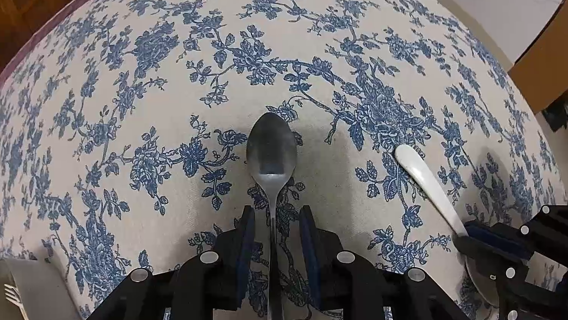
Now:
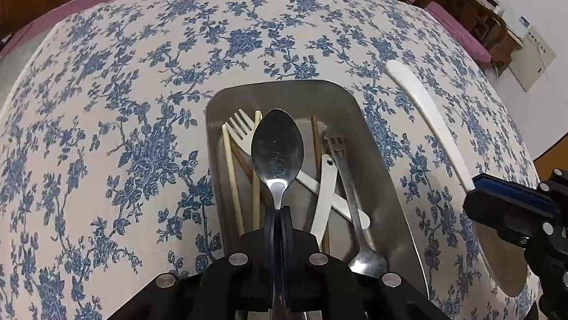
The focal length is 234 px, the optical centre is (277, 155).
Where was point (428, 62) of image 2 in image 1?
[256, 11]
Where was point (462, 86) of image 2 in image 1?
[347, 22]
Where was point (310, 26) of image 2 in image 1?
[64, 82]
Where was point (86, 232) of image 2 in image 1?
out of view
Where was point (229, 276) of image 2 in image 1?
on the gripper
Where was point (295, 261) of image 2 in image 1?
on the gripper
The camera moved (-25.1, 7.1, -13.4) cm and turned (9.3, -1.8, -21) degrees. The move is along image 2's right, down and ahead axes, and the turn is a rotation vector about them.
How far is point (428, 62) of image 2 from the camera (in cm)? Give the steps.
In image 1: (256, 11)
Lens distortion: too large to triangulate
Depth by eye ≈ 34.6 cm
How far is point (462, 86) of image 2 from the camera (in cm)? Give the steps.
In image 1: (347, 22)
Lens distortion: too large to triangulate
Depth by eye ≈ 33.4 cm
